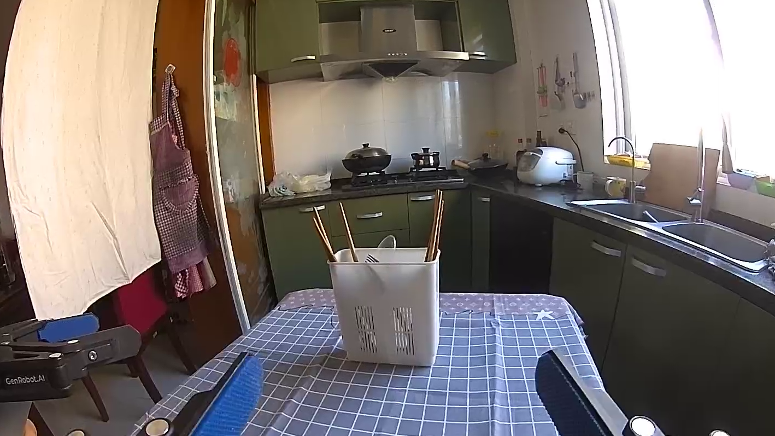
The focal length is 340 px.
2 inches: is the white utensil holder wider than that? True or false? true
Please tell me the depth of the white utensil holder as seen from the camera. approx. 17 inches
